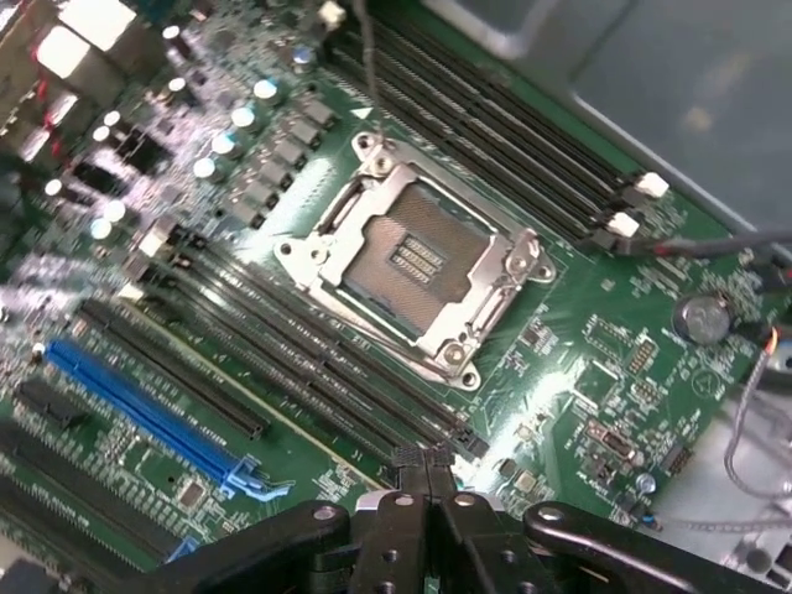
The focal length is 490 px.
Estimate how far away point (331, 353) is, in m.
0.204
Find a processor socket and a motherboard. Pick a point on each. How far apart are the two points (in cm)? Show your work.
Processor socket: at (411, 259), depth: about 20.6 cm
Motherboard: at (287, 269), depth: about 20.4 cm
Offset across the image: about 5.2 cm
Depth offset = 20.6 - 20.4 = 0.2 cm
Total distance = sqrt(offset across the image^2 + depth offset^2) = sqrt(5.2^2 + 0.2^2) = 5.2 cm
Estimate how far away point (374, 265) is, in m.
0.203
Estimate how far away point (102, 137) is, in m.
0.193
